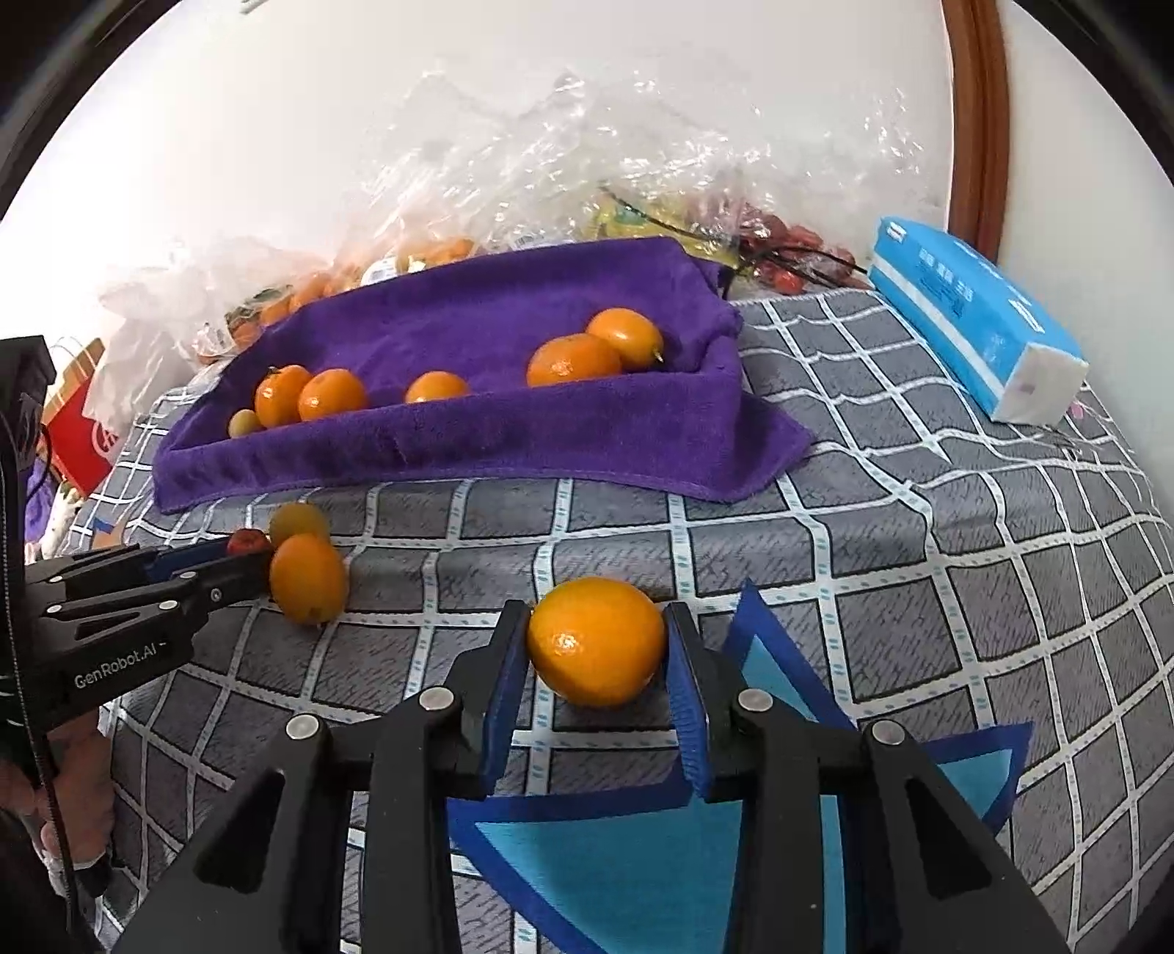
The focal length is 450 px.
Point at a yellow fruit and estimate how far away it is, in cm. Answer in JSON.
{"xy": [596, 641], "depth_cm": 10.1}
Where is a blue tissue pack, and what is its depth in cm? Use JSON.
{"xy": [935, 289], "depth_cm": 19.2}
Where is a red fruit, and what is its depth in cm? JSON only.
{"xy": [246, 541], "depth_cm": 15.4}
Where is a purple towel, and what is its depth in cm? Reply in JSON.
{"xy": [682, 428], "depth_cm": 15.9}
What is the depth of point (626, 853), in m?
0.09
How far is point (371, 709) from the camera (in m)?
0.12
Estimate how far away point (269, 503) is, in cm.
19.0
